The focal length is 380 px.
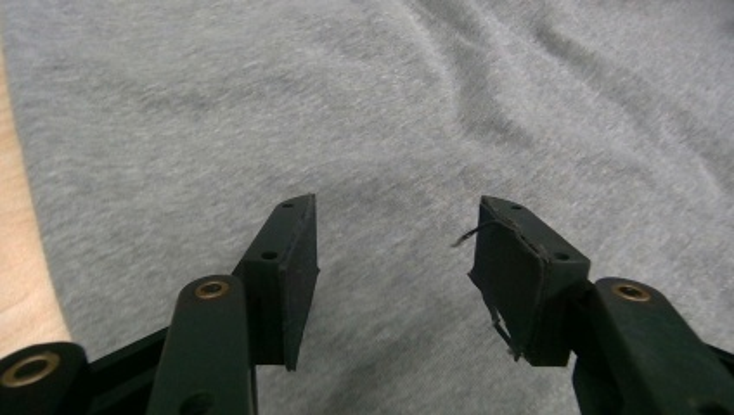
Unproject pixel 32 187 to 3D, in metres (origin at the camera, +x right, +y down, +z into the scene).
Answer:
(-0.110, -0.007, 0.122)

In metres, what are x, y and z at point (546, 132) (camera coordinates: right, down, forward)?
(0.075, -0.032, 0.158)

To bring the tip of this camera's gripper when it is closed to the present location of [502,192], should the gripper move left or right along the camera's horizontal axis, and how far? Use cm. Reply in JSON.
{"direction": "right", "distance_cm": 4.1}

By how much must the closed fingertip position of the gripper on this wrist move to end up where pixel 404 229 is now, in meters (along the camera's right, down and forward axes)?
(0.004, 0.000, 0.019)

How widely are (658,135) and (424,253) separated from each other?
0.418 feet

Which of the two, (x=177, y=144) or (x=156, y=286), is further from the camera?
(x=177, y=144)

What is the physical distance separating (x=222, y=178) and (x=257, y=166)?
0.01 metres

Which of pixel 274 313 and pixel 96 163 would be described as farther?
pixel 96 163

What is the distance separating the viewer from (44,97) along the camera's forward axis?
13.8 centimetres

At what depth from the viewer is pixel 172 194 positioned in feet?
0.42

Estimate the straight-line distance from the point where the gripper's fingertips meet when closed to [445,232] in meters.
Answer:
0.03

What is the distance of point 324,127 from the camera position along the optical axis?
149 millimetres

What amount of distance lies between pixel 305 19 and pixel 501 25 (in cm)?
9.7

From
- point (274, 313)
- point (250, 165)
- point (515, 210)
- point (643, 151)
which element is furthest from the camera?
point (643, 151)

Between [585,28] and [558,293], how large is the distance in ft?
0.61

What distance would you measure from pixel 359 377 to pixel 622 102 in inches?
6.69

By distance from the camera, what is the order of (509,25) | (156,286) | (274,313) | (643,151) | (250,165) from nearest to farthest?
(274,313), (156,286), (250,165), (643,151), (509,25)

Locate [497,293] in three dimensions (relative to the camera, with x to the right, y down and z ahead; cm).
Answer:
(3.1, 2.0, 8.9)

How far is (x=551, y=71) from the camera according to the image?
0.18 m

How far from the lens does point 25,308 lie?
0.347ft

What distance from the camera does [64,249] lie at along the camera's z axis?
115 millimetres

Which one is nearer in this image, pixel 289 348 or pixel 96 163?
pixel 289 348

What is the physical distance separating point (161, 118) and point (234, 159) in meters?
0.03

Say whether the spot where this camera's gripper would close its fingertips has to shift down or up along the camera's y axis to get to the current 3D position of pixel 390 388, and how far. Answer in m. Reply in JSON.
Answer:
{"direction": "down", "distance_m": 0.045}

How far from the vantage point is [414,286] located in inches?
4.87

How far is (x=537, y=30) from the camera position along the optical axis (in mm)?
189

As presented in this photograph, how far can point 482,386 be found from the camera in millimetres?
112
